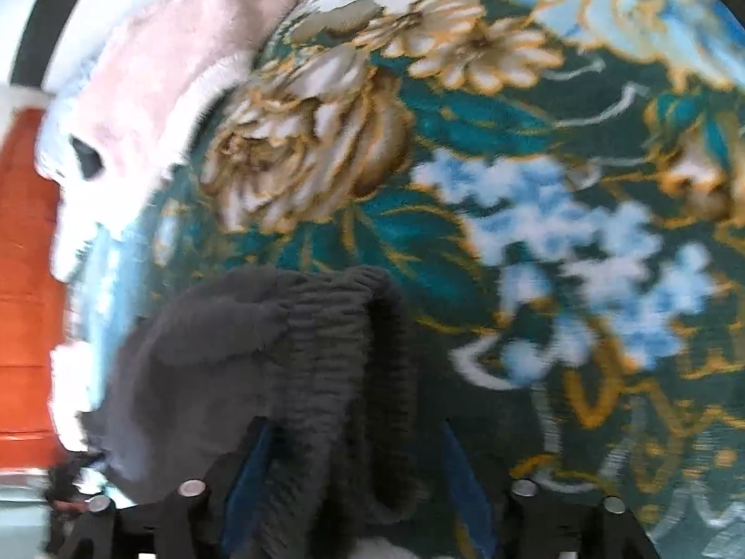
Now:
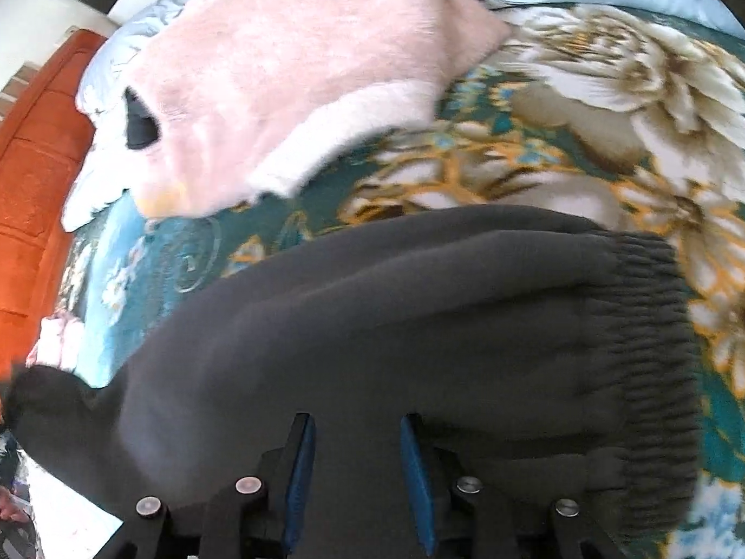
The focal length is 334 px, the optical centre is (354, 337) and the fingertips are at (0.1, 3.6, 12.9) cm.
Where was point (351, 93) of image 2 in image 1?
[194, 81]
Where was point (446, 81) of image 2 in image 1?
[255, 45]
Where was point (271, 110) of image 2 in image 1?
[160, 113]
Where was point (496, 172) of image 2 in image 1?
[279, 81]
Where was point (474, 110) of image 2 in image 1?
[273, 53]
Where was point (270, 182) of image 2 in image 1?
[171, 158]
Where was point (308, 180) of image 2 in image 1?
[190, 146]
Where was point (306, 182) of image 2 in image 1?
[190, 148]
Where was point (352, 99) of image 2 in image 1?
[196, 84]
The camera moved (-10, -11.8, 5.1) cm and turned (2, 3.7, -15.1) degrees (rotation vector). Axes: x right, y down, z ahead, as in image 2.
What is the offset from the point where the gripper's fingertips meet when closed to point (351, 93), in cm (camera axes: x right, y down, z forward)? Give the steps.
In image 1: (194, 81)
Lens distortion: too large to triangulate
Depth by eye ≈ 17.7 cm
Right of the camera ≈ -0.2 cm
Down from the camera ≈ -16.0 cm
From the fingertips = (right, down, depth) - fingertips = (-0.2, -16.0, 17.7) - (0.1, 3.6, 12.9) = (-0.3, -19.6, 4.8) cm
Between the fingers? no
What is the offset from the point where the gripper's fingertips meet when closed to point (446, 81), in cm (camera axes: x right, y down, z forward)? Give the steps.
In image 1: (255, 45)
Lens distortion: too large to triangulate
Depth by eye ≈ 17.8 cm
Right of the camera ≈ 6.5 cm
Down from the camera ≈ -18.1 cm
From the fingertips = (right, down, depth) - fingertips = (6.5, -18.1, 17.8) - (0.1, 3.6, 12.9) = (6.4, -21.7, 4.9) cm
Between the fingers? no
